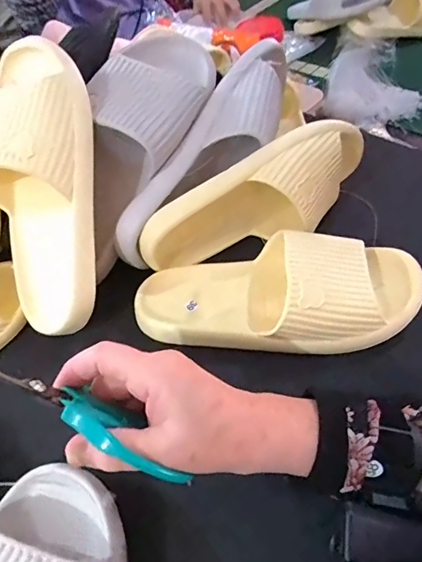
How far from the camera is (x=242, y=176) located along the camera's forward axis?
1.323 feet

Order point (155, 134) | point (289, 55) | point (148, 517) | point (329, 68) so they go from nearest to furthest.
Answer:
point (148, 517) < point (155, 134) < point (329, 68) < point (289, 55)

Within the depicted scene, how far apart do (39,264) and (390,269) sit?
0.321 metres

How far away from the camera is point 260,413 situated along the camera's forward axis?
261 millimetres

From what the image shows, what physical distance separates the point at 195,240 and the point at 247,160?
9.8cm

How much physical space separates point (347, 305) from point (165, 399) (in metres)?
0.181

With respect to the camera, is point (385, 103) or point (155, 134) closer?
point (155, 134)

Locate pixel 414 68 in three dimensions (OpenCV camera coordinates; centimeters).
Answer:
(41.7, -43.5, 89.7)

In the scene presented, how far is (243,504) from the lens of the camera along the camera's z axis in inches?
11.58

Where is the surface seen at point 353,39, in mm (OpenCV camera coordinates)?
(323, -549, 995)

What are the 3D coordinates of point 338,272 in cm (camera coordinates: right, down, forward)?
(10.8, -0.7, 37.2)

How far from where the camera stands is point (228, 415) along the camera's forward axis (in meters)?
0.254

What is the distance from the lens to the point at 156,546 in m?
0.291

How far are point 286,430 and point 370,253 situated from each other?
218 mm

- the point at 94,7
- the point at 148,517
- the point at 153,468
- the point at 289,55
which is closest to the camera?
the point at 153,468

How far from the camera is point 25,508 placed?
298 mm

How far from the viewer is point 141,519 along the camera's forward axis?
0.299 m

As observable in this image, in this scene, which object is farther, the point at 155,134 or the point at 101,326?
the point at 101,326

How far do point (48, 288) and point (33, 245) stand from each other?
0.141 ft

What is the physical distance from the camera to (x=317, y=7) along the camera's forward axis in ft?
3.363

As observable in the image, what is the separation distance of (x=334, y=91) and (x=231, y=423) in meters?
0.777

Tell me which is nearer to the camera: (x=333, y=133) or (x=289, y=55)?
(x=333, y=133)

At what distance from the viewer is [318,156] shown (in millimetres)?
417
